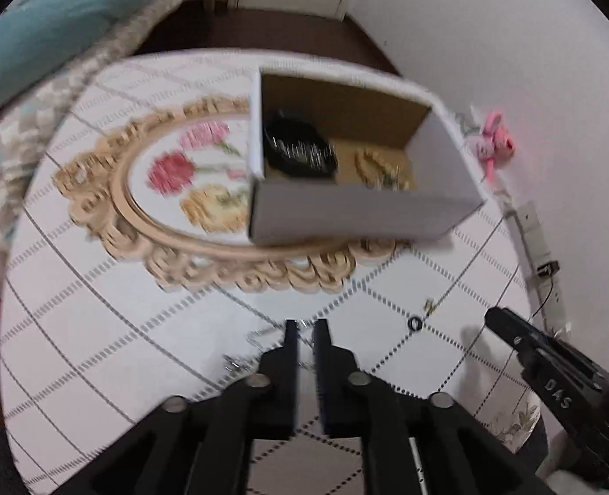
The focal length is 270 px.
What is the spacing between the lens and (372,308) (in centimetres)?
19.7

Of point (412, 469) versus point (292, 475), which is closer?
point (412, 469)

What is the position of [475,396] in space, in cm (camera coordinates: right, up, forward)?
(16.0, -13.7, 18.4)

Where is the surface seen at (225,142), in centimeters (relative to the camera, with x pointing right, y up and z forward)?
(-7.3, 9.8, 23.0)

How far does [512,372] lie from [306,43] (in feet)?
5.62

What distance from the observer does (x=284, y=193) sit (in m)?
0.15

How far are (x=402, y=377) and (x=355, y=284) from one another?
8.3cm

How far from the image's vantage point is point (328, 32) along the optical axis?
142.0 cm

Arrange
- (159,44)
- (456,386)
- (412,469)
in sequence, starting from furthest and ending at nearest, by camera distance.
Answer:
(159,44) > (456,386) > (412,469)

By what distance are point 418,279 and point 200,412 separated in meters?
0.20

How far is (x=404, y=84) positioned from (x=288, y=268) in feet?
1.27

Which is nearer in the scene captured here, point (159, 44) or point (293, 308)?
point (293, 308)

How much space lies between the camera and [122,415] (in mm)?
122

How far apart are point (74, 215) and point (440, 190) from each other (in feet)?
1.09

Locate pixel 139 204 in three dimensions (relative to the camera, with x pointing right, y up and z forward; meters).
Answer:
(-0.132, 0.036, 0.185)

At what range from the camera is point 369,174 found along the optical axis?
249 millimetres

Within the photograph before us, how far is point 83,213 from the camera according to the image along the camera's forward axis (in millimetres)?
169

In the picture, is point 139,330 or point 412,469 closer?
point 412,469

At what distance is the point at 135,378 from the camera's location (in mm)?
136

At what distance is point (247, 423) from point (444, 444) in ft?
0.17

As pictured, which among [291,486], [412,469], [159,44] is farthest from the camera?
[159,44]

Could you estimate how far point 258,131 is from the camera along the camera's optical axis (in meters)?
0.15

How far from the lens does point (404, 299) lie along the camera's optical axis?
0.21m
